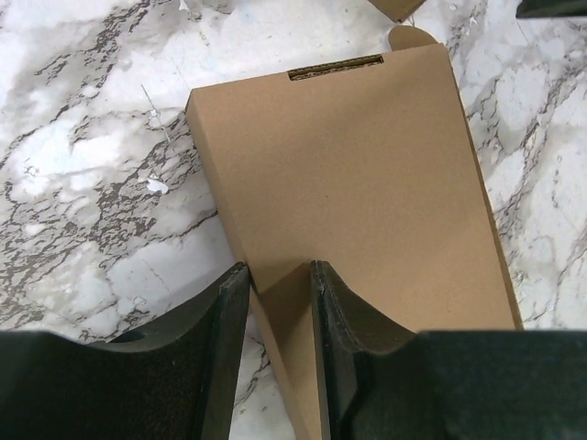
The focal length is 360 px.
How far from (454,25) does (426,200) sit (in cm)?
14.5

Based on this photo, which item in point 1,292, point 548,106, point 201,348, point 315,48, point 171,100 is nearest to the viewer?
point 201,348

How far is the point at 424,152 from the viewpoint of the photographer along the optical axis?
17.4cm

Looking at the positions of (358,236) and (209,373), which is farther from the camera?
(358,236)

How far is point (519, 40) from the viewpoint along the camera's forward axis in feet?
0.873

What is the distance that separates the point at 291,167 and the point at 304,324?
65mm

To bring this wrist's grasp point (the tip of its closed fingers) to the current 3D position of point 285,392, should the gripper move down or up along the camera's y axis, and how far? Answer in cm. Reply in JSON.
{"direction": "down", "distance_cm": 5.9}

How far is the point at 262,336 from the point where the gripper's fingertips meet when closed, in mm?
38

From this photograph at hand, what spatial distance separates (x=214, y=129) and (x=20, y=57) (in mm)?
82

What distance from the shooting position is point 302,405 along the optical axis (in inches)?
5.92

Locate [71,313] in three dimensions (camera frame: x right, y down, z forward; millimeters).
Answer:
(-91, 35, 143)

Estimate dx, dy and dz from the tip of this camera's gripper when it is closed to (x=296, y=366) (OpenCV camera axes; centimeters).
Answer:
(0.7, 4.0, 0.0)

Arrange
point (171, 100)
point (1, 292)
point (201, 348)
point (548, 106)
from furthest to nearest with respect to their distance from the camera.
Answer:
point (548, 106) > point (171, 100) > point (1, 292) > point (201, 348)

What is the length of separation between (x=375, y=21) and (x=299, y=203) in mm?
136

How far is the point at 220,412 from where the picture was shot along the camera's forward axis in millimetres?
87

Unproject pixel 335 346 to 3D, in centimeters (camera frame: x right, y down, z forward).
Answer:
(0.7, 2.2, 6.3)

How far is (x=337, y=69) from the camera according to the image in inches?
6.27

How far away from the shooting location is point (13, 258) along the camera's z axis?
0.136 metres

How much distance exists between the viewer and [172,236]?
0.525 ft

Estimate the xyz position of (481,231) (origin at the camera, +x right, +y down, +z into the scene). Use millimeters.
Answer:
(97, 3, 188)

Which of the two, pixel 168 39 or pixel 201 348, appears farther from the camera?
pixel 168 39

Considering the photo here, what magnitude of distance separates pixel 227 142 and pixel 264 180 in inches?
0.81

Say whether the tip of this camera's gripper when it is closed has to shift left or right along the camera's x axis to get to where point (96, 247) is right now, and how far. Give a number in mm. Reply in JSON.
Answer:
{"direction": "left", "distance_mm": 75}

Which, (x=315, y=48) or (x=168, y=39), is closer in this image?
(x=168, y=39)

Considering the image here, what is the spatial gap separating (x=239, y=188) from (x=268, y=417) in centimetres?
11.4

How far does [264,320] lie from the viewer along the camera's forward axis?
0.494 feet

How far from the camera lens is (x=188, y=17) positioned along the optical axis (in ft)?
0.546
